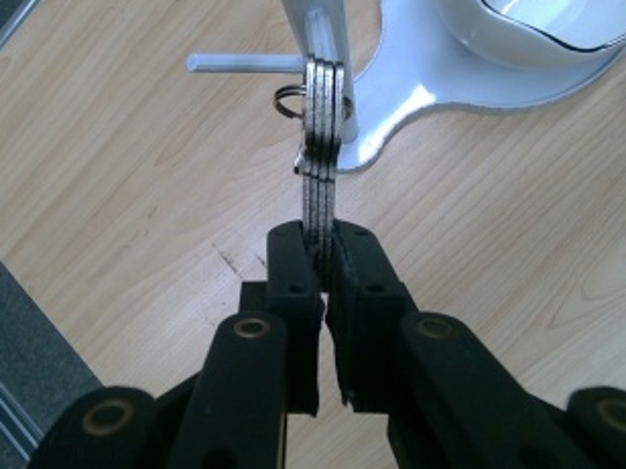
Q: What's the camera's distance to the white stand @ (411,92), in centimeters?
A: ~31.2 centimeters
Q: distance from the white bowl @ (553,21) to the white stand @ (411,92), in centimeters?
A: ~9.9 centimeters
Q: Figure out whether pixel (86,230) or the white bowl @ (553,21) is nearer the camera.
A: the white bowl @ (553,21)
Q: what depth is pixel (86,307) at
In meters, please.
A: ~0.351 meters
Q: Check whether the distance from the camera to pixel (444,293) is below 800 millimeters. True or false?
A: true
